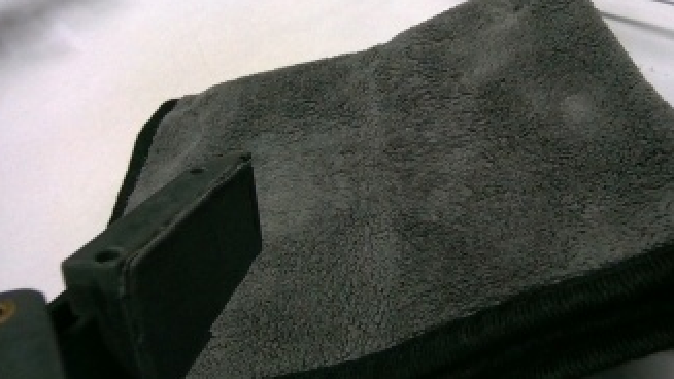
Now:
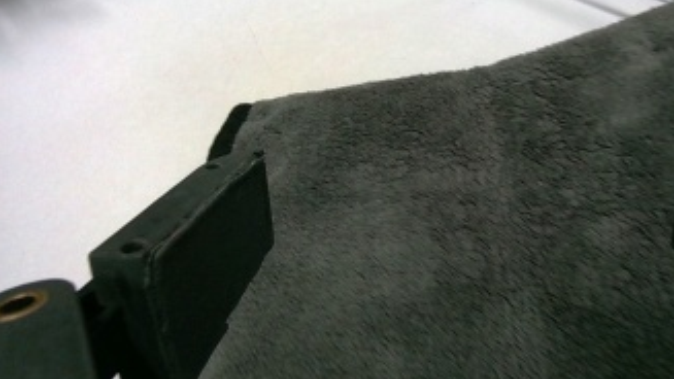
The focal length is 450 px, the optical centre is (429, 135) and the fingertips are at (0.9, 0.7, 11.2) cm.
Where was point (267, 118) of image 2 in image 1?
[190, 105]
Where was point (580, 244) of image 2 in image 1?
[433, 172]
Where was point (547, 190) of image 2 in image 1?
[412, 133]
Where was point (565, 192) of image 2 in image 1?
[427, 133]
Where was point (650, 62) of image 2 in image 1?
[510, 20]
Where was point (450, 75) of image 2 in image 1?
[350, 55]
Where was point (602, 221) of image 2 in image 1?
[454, 152]
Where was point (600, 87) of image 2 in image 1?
[466, 45]
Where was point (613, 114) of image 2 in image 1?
[476, 66]
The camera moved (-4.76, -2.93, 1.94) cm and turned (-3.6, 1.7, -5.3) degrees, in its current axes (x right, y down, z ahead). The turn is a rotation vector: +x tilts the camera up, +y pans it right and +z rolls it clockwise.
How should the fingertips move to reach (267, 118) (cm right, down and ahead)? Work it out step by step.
Same point in image 1: (190, 105)
Lens distortion: small
Without the rotation = (190, 105) rotated by (3.6, -1.7, 5.3) degrees = (176, 53)
Disparity in x = 176 - 267 = -91 px
Pixels from centre = 176 - 429 = -253 px
Depth = (focal length × move right - pixels from centre × move ahead) / disparity = (450 × (-4.76) - (-253) × 1.94) / (-91) = (-2142 - (-490.82)) / (-91) = -1651.18 / (-91) = 18.1 cm
Right of the camera = (x - centre x) × depth / focal length = (267 - 429) × 18.1 / 450 = -6.5 cm
Down from the camera = (y - centre y) × depth / focal length = (118 - 135) × 18.1 / 450 = -0.7 cm
Offset = (right, down, depth) - fingertips = (-6.5, -0.7, 18.1) - (0.9, 0.7, 11.2) = (-7.4, -1.4, 6.9) cm
Is that point where the fingertips would close? no
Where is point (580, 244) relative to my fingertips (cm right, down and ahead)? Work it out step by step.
Same point in image 1: (433, 172)
Lens distortion: small
Without the rotation = (433, 172) rotated by (3.6, -1.7, 5.3) degrees = (418, 143)
Disparity in x = 418 - 580 = -162 px
Pixels from centre = 418 - 429 = -11 px
Depth = (focal length × move right - pixels from centre × move ahead) / disparity = (450 × (-4.76) - (-11) × 1.94) / (-162) = (-2142 - (-21.34)) / (-162) = -2120.66 / (-162) = 13.1 cm
Right of the camera = (x - centre x) × depth / focal length = (580 - 429) × 13.1 / 450 = 4.4 cm
Down from the camera = (y - centre y) × depth / focal length = (244 - 135) × 13.1 / 450 = 3.2 cm
Offset = (right, down, depth) - fingertips = (4.4, 3.2, 13.1) - (0.9, 0.7, 11.2) = (3.5, 2.5, 1.9) cm
Is that point where the fingertips would close? no
